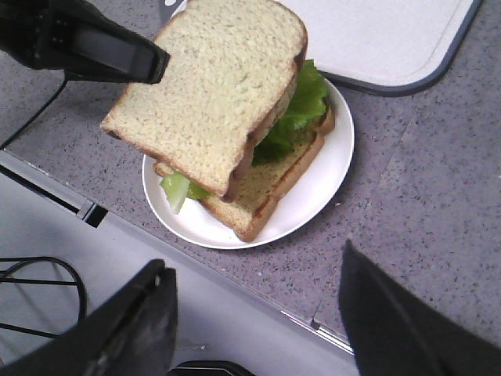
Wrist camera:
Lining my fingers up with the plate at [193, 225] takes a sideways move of 5 cm to the left.
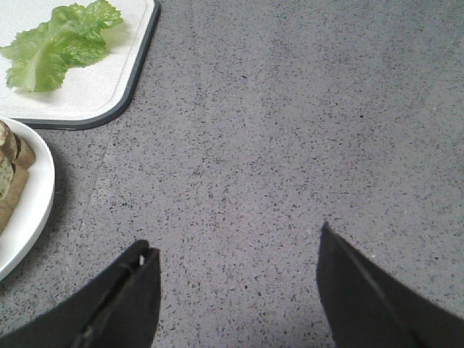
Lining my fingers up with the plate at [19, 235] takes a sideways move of 16 cm to the left.
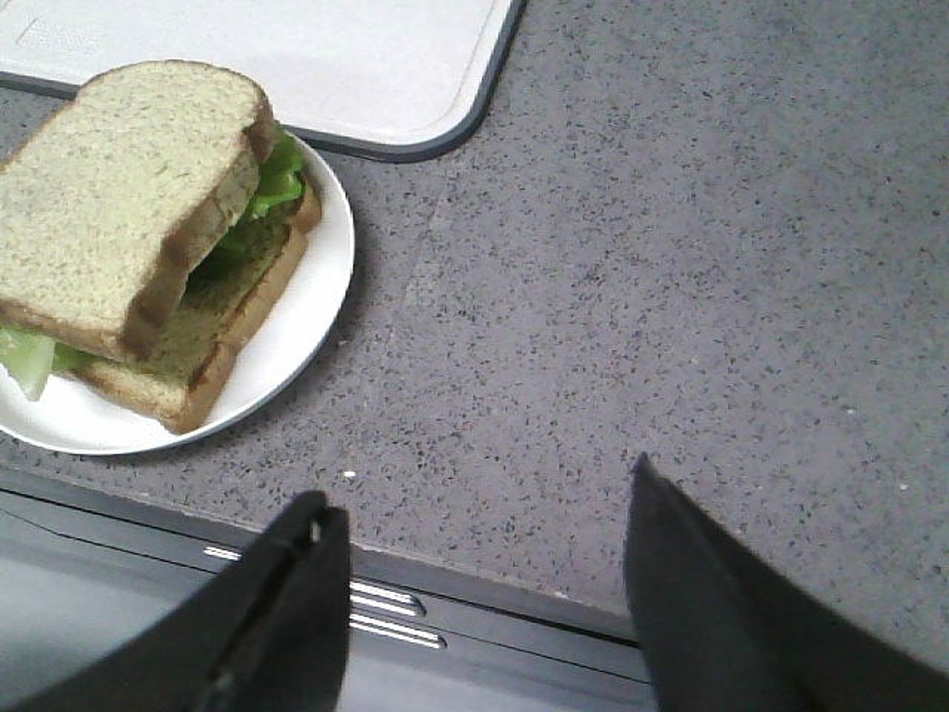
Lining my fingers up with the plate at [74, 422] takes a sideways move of 17 cm to the left.
